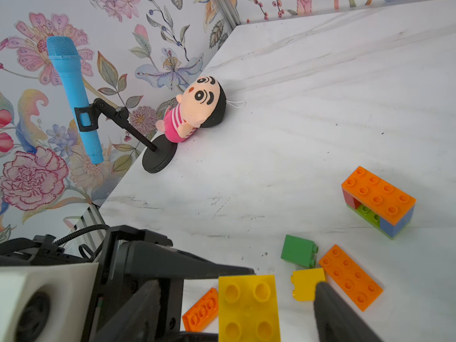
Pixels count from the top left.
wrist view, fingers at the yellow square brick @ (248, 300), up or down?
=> Down.
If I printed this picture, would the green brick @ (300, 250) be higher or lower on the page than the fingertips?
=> Higher.
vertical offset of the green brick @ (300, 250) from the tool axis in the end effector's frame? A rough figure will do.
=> 5 in down.
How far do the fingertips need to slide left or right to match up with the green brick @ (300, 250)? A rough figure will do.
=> 3 in to the right.
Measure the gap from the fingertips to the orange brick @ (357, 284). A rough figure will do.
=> 8 in.
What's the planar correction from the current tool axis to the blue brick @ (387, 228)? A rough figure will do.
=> 6 in to the right, 3 in down.
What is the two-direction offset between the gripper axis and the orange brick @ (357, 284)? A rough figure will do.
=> 5 in to the right, 5 in down.
